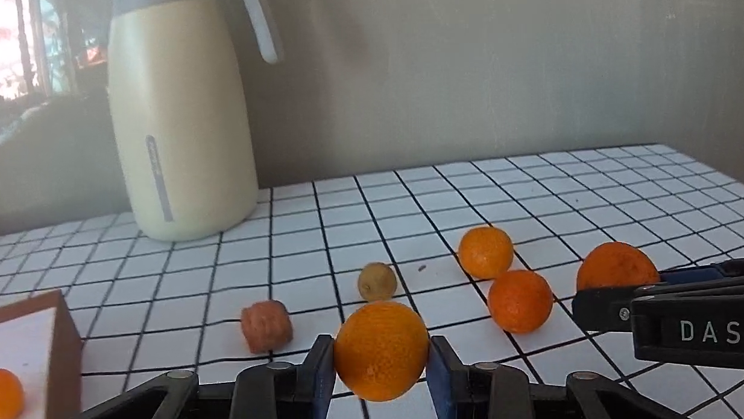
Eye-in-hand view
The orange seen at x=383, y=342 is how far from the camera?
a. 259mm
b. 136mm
b.
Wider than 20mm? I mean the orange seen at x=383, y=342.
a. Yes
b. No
a.
